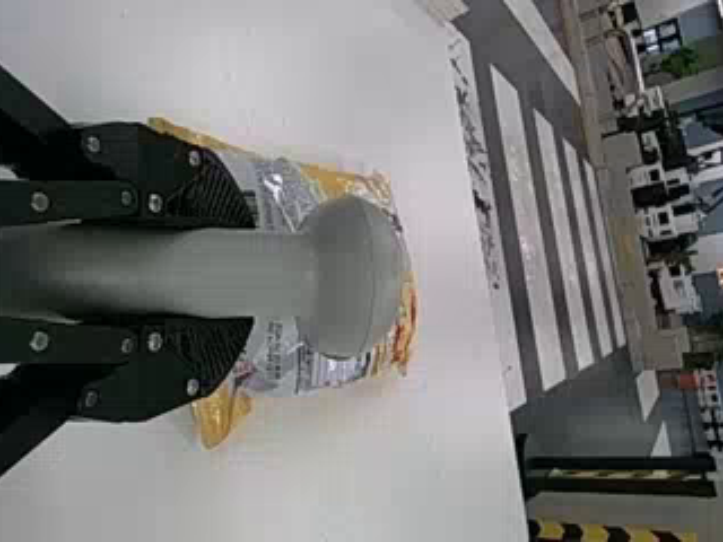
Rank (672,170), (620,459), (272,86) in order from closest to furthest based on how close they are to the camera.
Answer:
(272,86), (620,459), (672,170)

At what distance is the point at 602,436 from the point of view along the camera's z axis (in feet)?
13.098

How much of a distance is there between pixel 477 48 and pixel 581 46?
4.040 metres

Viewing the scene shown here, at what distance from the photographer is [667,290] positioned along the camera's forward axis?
787.8 centimetres

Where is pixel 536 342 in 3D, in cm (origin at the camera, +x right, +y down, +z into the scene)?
(112.7, 45.8, 306.2)

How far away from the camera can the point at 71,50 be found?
29.0 centimetres

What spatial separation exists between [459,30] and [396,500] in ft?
10.024

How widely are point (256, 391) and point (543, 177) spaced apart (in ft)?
13.202

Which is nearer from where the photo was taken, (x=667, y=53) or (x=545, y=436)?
(x=545, y=436)

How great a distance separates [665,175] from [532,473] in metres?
7.994

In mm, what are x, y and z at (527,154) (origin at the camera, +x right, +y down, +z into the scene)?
(1276, -894, 3655)

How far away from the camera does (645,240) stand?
832.3cm

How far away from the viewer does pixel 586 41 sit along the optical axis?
6286 millimetres

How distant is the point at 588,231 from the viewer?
500.3 centimetres

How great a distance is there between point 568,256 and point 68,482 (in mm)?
4377

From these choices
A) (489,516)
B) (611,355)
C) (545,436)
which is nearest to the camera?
(489,516)

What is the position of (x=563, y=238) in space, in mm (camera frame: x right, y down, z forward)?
(1759, -285, 4115)

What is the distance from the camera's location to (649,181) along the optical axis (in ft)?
26.313

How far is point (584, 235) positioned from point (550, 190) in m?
1.103

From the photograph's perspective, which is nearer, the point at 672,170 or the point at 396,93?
the point at 396,93

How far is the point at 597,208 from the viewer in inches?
226.48

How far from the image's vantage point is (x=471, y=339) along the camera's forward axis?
618 millimetres
